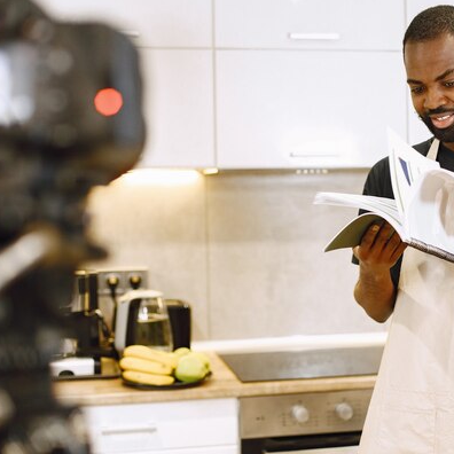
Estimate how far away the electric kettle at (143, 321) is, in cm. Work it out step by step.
Edge pixels: (143, 289), (143, 346)
True size: about 16.5 cm
Size in the image = 346 - 289 = 57 px
Focal length: about 830 px
Distance = focal length * true size / size in the image = 830 * 16.5 / 57 = 240.3 cm
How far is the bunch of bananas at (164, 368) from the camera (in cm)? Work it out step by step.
Edge pixels: (119, 364), (210, 370)
True size: about 24.2 cm
Size in the image = sqrt((210 - 119)^2 + (370 - 364)^2) = 91 px
Distance = focal length * true size / size in the image = 830 * 24.2 / 91 = 220.7 cm
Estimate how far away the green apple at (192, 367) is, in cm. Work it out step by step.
Edge pixels: (174, 369), (210, 369)
True size: about 9.4 cm
Size in the image = 210 - 174 = 36 px
Distance = focal length * true size / size in the image = 830 * 9.4 / 36 = 216.7 cm
